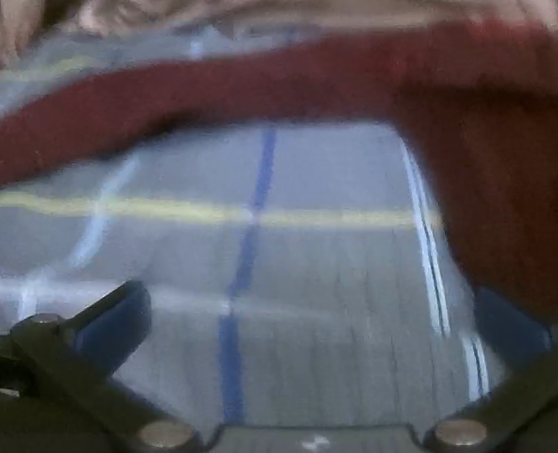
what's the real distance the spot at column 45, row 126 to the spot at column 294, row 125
0.215m

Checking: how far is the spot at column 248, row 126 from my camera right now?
0.405m

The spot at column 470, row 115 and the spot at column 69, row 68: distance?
0.436m

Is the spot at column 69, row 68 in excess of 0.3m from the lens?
yes

